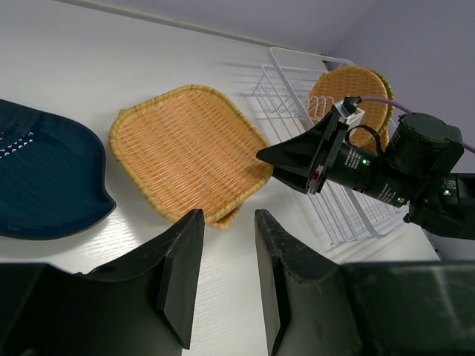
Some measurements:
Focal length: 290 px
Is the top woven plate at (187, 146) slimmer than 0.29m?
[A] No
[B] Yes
B
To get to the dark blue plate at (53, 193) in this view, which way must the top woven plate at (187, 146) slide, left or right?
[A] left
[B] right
A
